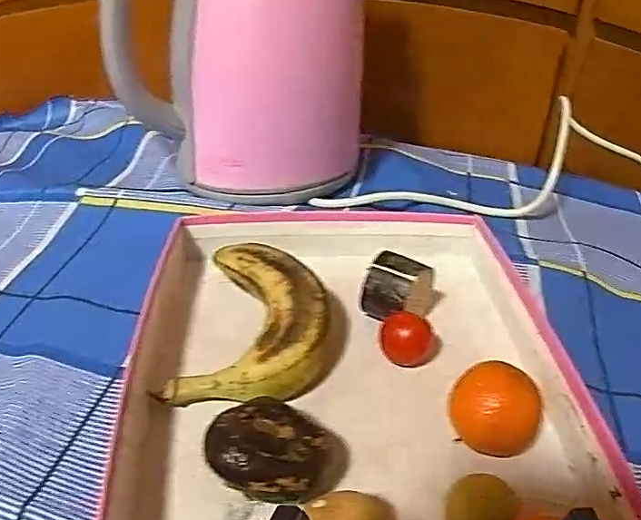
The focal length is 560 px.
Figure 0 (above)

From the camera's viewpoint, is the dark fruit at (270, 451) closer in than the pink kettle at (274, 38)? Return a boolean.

True

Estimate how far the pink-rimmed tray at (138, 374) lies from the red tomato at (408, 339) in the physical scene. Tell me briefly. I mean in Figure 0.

Best guess: 4.8 inches.

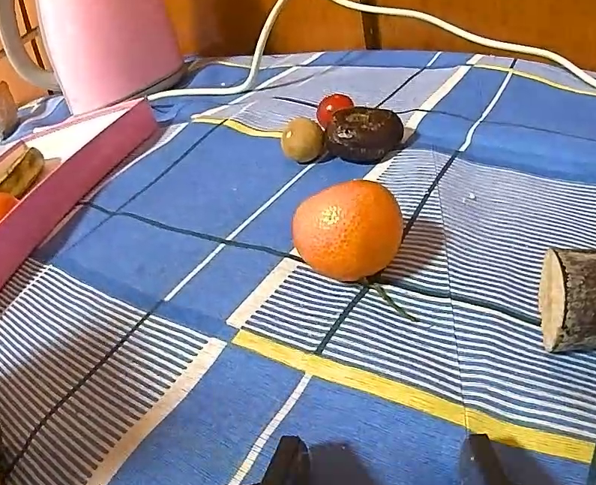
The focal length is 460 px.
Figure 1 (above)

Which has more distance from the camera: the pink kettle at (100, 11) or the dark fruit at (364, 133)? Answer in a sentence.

The pink kettle is further.

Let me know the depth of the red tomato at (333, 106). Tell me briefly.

11.3 inches or so.

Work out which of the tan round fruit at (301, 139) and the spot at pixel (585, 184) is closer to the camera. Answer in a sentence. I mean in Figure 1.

It looks like the spot at pixel (585, 184) is nearer.

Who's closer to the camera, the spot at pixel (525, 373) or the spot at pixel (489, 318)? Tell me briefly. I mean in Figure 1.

The spot at pixel (525, 373), by the look of it.

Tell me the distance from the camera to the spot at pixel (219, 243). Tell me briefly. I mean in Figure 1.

About 8.6 inches from the camera.

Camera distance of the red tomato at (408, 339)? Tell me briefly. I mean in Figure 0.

About 10.0 inches.

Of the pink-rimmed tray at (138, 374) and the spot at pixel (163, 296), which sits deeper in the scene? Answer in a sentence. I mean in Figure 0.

The spot at pixel (163, 296) lies farther out.

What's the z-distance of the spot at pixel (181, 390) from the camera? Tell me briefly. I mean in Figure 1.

Roughly 5.8 inches.

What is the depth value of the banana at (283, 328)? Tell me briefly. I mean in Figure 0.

9.8 inches.

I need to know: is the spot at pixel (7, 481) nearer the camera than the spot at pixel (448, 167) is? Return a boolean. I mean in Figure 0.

True

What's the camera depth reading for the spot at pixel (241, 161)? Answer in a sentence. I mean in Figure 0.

I'd say 15.3 inches.

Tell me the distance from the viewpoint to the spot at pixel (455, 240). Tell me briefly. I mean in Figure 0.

Estimated at 13.4 inches.

